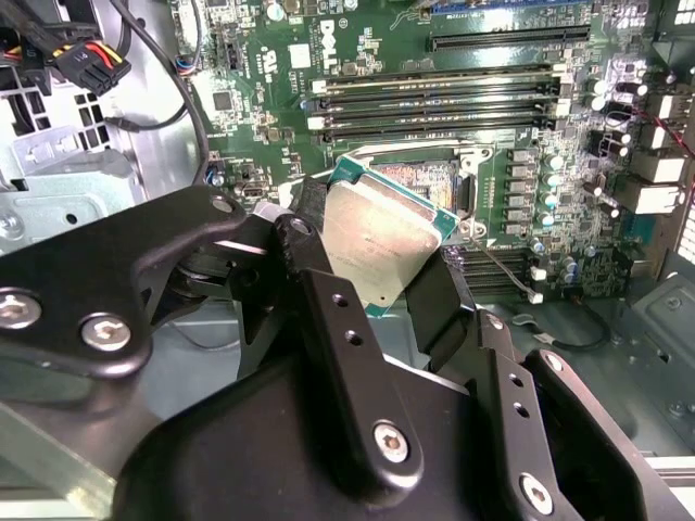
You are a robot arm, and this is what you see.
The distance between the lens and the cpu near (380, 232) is 14.7 cm.
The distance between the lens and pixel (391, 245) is 14.9 cm.
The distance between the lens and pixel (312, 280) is 9.2 cm.
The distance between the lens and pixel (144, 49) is 26.8 cm.
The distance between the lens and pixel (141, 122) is 28.7 cm.
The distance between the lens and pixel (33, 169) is 22.2 cm.
